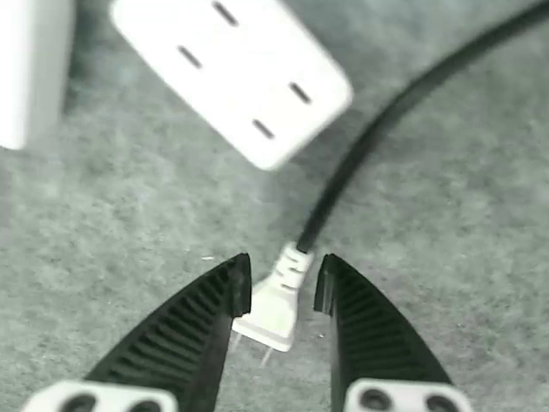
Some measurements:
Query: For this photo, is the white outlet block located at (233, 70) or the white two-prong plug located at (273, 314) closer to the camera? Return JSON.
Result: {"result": "white outlet block"}
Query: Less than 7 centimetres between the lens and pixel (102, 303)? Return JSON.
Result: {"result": false}
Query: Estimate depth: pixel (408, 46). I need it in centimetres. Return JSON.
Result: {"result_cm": 10.0}
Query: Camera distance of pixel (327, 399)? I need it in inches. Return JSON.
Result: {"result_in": 6.9}
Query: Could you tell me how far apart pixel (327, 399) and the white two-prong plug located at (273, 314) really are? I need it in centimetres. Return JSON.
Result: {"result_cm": 6.2}
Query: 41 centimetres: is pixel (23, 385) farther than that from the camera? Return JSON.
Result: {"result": false}
